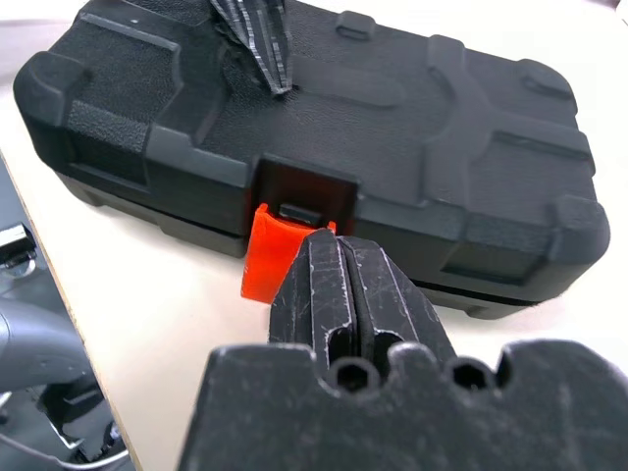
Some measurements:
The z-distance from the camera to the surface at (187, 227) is 0.16 meters.
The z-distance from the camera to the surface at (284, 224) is 0.13 meters.
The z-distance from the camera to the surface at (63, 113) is 0.14 meters.
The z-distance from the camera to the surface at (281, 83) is 0.16 meters.
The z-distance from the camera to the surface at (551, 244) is 0.14 meters.
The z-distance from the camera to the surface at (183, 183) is 0.14 meters.
